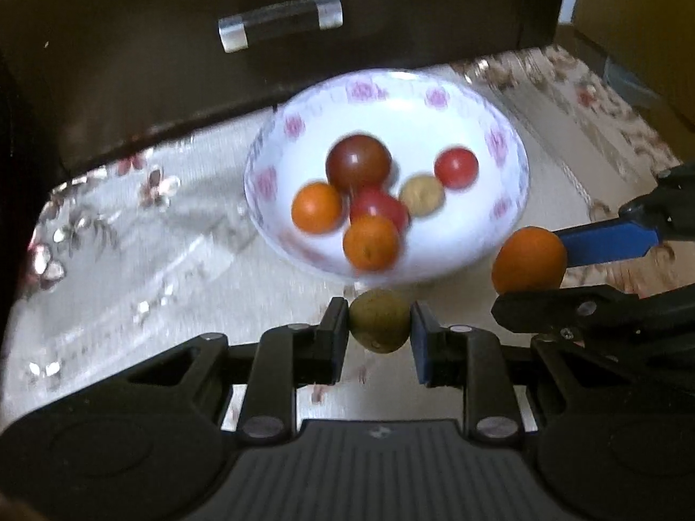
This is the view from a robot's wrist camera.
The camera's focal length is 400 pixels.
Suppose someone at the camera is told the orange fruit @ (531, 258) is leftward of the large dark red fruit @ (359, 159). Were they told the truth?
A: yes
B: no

B

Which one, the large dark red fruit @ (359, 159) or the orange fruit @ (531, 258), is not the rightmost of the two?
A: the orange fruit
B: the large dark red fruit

B

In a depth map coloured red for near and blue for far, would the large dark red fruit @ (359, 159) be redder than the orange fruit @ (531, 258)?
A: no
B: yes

A

